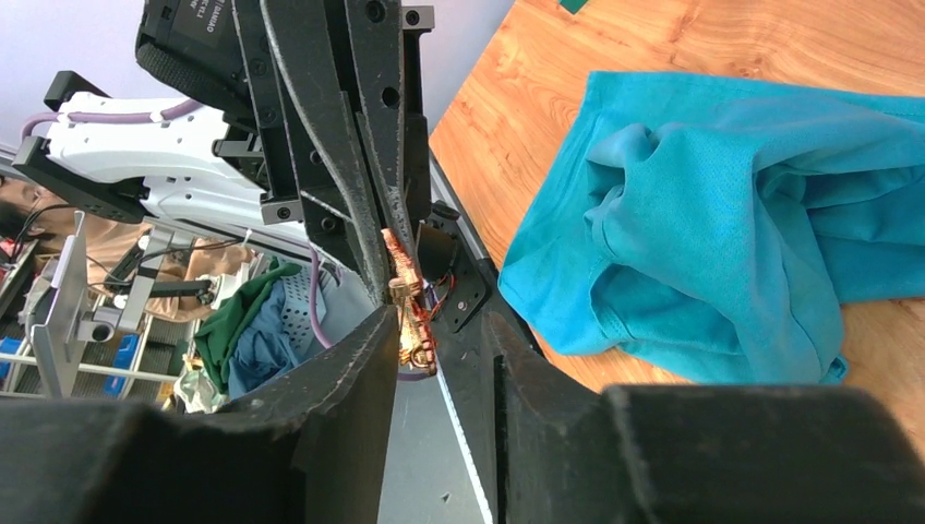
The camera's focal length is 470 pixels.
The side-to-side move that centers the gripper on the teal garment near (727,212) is 12 cm to the right.
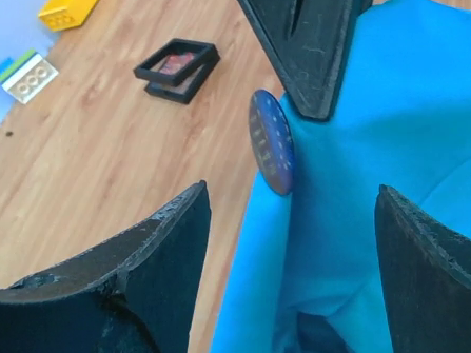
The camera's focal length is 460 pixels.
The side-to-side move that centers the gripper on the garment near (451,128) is 7 cm to the right.
